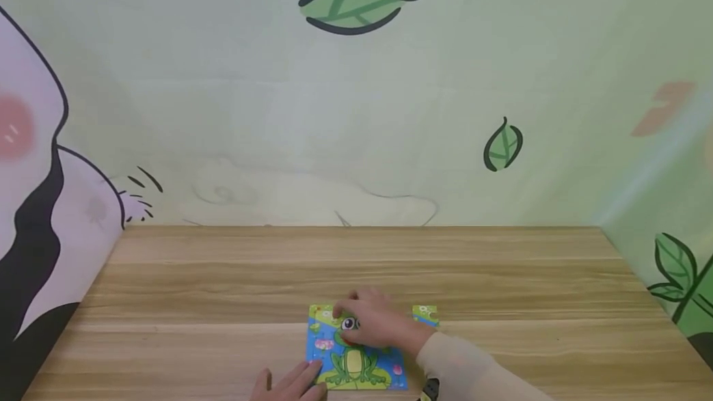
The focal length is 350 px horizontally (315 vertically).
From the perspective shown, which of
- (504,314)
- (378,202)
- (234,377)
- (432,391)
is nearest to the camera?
(432,391)

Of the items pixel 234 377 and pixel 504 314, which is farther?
pixel 504 314

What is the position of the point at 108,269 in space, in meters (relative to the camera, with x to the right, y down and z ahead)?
(-0.461, 0.143, 0.635)

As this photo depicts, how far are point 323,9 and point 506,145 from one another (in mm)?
364

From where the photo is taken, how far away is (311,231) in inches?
28.56

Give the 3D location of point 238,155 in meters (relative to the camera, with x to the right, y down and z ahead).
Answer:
(-0.196, -0.081, 0.586)

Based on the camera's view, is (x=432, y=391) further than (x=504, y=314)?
No

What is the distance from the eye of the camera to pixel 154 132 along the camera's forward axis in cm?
54.7

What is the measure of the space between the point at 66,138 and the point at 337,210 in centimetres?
46.6

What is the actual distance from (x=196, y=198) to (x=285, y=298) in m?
0.27

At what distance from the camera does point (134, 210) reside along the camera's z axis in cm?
69.1

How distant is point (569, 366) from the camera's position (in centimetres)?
52.6

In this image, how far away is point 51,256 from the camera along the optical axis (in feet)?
1.63

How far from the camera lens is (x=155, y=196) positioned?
66.2 cm

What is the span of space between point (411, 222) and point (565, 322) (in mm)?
331

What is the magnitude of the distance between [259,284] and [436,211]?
37.7cm

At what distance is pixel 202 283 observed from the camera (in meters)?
0.61

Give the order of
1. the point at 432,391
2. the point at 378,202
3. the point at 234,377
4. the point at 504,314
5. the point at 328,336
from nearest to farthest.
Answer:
the point at 432,391, the point at 234,377, the point at 328,336, the point at 504,314, the point at 378,202

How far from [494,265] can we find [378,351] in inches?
12.06

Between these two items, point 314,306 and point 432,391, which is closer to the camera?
point 432,391

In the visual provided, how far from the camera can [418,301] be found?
0.62m

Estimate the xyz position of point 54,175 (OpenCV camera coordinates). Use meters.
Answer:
(-0.452, -0.040, 0.516)

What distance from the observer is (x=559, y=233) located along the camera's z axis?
0.76 metres
